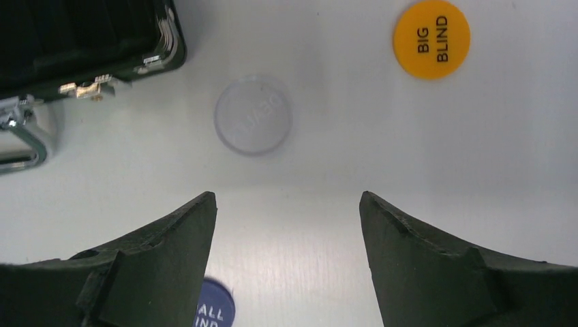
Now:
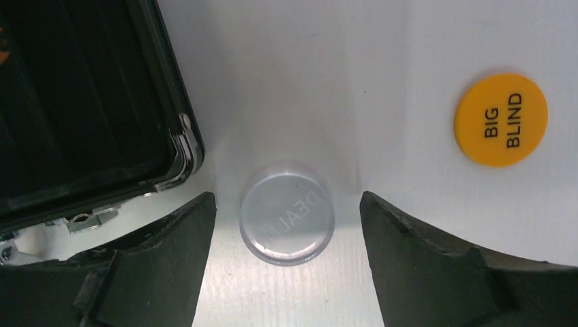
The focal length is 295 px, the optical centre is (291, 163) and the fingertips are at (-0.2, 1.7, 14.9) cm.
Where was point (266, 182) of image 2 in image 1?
[237, 85]
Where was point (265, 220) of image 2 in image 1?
[235, 119]
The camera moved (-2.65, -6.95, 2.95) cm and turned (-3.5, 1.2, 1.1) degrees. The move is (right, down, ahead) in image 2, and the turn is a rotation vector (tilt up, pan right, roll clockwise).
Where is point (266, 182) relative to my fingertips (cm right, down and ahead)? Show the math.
In image 1: (237, 85)
Lens distortion: small
With the camera's turn undone = (237, 85) rotated by (3.5, -1.2, -1.1) degrees = (228, 66)
Parallax in y = 66 - 182 = -116 px
Pixels from centre = 66 - 163 = -97 px
Depth = (focal length · move down - pixels from centre · move ahead) / parallax = (295 · (-6.95) - (-97) · 2.95) / (-116) = (-2050.25 - (-286.15)) / (-116) = -1764.1 / (-116) = 15.2 cm
Right of the camera = (x - centre x) · depth / focal length = (266 - 291) · 15.2 / 295 = -1.3 cm
Down from the camera = (y - centre y) · depth / focal length = (182 - 163) · 15.2 / 295 = 1.0 cm
Offset = (right, down, depth) - fingertips = (-1.3, 1.0, 15.2) - (-0.2, 1.7, 14.9) = (-1.1, -0.7, 0.3) cm
Would closing now pinch that exact spot? maybe
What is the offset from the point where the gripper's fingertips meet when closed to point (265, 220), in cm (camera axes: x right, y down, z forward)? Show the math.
In image 1: (235, 119)
Lens distortion: small
With the camera's turn undone = (235, 119) rotated by (3.5, -1.2, -1.1) degrees = (227, 101)
Parallax in y = 101 - 220 = -119 px
Pixels from centre = 101 - 163 = -62 px
Depth = (focal length · move down - pixels from centre · move ahead) / parallax = (295 · (-6.95) - (-62) · 2.95) / (-119) = (-2050.25 - (-182.9)) / (-119) = -1867.35 / (-119) = 15.7 cm
Right of the camera = (x - centre x) · depth / focal length = (265 - 291) · 15.7 / 295 = -1.4 cm
Down from the camera = (y - centre y) · depth / focal length = (220 - 163) · 15.7 / 295 = 3.0 cm
Offset = (right, down, depth) - fingertips = (-1.4, 3.0, 15.7) - (-0.2, 1.7, 14.9) = (-1.2, 1.3, 0.8) cm
Would closing now pinch that exact spot? maybe
